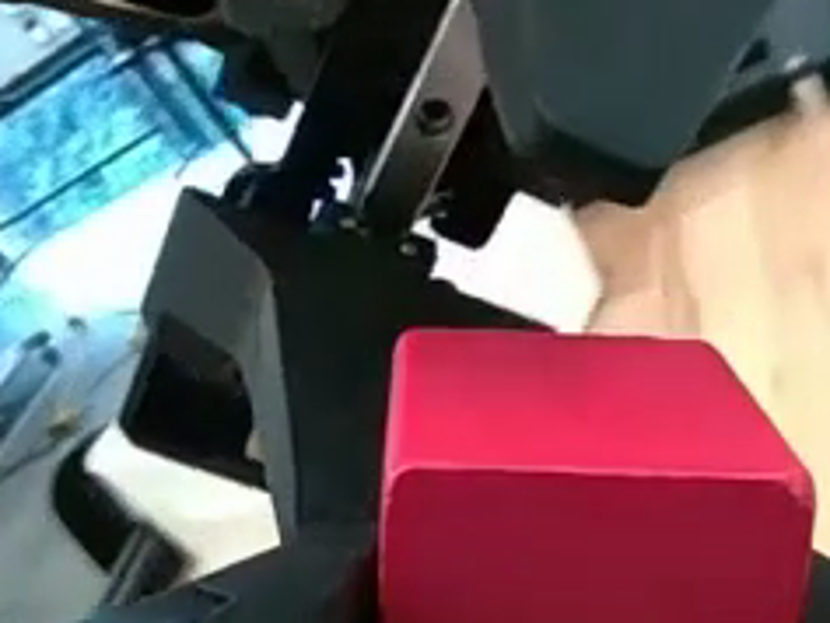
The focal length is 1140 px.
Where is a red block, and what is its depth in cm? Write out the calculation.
Position in the image: (597, 488)
Opposite edges: (384, 570), (804, 585)
Apparent size = √((804 − 384)² + (585 − 570)²) = 420 px
Actual size ≈ 3.0 cm
Distance from the camera = focal length × actual size / apparent size = 1140 × 3.0 / 420 = 8.1 cm
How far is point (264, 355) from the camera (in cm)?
14.7
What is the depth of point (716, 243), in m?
0.475
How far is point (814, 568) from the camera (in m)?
0.092
